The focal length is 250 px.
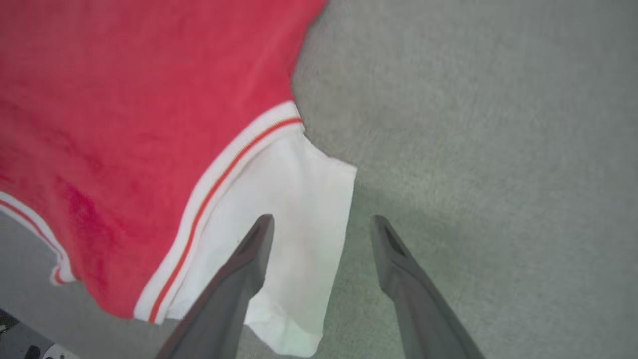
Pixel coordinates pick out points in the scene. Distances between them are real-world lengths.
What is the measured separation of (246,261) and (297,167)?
0.077 meters

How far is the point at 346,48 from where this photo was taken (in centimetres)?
16.5

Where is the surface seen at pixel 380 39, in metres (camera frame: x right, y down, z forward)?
(0.043, -0.096, 0.167)

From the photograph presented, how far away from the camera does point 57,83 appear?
0.522ft

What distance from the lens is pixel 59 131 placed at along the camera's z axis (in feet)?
0.514

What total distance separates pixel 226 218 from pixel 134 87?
107 mm

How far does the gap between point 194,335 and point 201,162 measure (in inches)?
4.39

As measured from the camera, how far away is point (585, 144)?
0.169 metres

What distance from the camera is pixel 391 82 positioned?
16.3cm

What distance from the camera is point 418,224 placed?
0.505 feet

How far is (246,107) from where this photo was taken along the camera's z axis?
0.490 ft

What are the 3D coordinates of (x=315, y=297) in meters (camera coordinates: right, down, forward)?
(-0.001, 0.071, 0.147)

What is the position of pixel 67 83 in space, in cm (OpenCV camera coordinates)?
(-17.0, -6.5, 15.9)

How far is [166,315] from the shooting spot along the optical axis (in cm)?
14.7

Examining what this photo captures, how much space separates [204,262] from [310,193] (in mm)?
76

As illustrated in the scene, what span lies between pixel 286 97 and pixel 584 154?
0.213m

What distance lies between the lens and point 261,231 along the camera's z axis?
0.093m

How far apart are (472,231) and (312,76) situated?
142 mm
